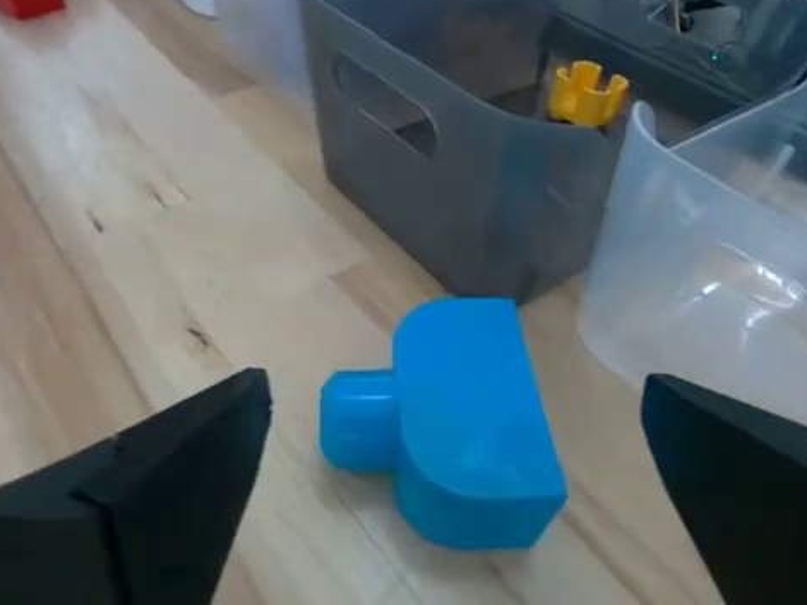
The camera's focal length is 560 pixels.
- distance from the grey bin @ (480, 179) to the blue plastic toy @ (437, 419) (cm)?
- 7.3 cm
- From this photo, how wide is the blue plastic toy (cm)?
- 5.6 cm
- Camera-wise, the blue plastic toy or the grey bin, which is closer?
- the blue plastic toy
